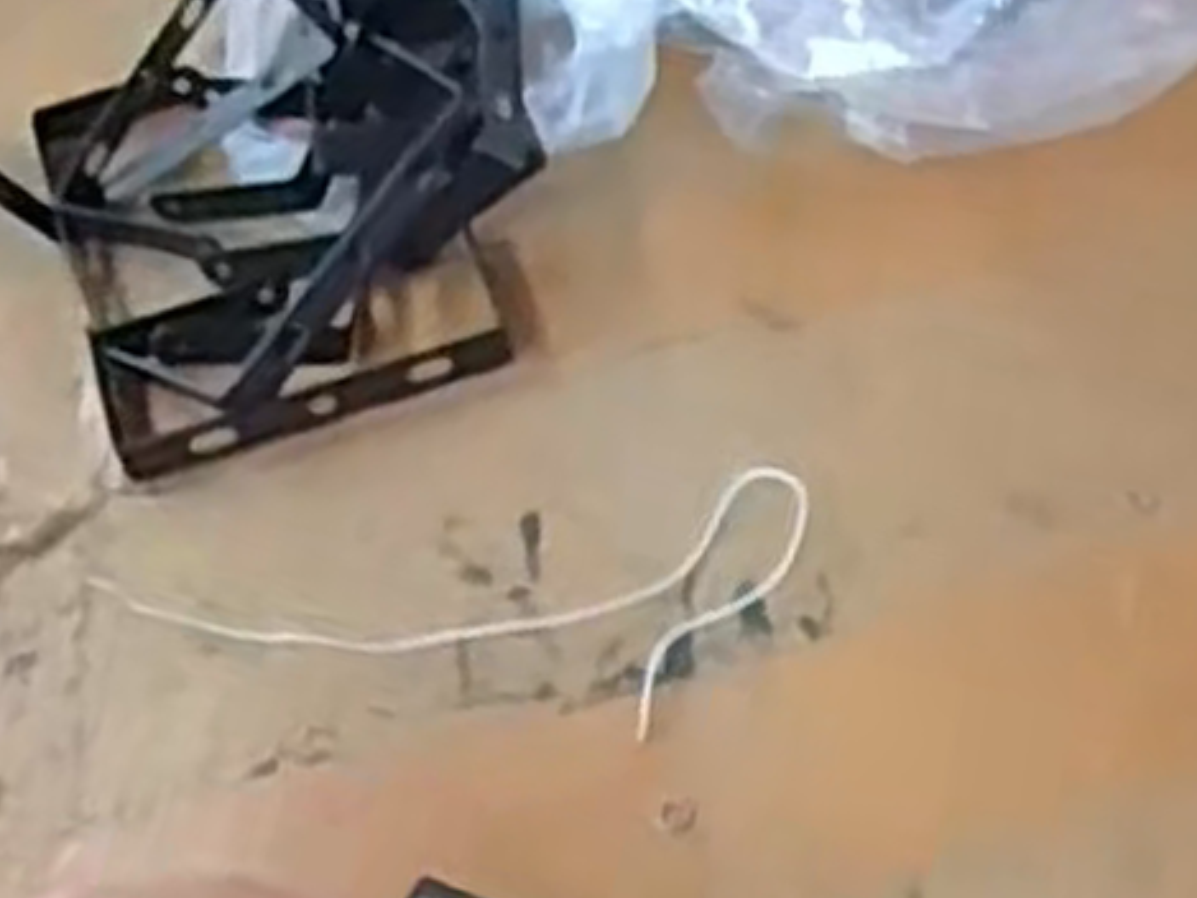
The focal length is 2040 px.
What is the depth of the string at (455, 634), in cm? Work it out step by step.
Edge pixels: (114, 603), (810, 490)
Physical span ≈ 16.1 cm
Apparent span = √((810 - 114)² + (603 - 490)²) = 705 px
Depth = focal length · physical span / apparent span = 2040 · 16.1 / 705 = 46.6 cm
